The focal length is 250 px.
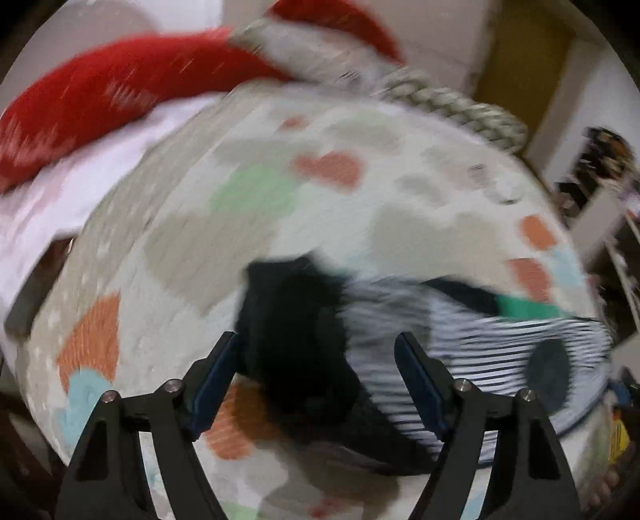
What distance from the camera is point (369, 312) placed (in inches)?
6.18

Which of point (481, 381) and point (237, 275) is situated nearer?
point (481, 381)

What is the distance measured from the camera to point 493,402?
5.8cm

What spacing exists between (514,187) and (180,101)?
2.358 ft

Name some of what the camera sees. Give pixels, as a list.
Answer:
- white sheet (59, 188)
- pants (295, 336)

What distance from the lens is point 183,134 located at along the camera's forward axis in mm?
296

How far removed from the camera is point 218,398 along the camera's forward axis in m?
0.080

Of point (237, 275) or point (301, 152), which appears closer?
point (237, 275)

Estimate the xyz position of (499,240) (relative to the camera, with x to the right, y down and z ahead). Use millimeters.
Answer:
(232, -36, 250)

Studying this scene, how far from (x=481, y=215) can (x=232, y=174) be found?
32.1 centimetres

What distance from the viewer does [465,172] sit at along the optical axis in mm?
334

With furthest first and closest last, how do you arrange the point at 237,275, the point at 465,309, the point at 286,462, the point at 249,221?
1. the point at 249,221
2. the point at 237,275
3. the point at 465,309
4. the point at 286,462

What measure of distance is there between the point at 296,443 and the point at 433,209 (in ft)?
0.884

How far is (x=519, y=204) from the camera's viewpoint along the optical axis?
307mm

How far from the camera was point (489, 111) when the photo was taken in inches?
17.97

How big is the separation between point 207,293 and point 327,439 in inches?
5.17

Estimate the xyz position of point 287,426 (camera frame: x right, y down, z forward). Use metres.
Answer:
(-0.018, 0.094, 0.124)

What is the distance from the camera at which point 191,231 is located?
204 millimetres
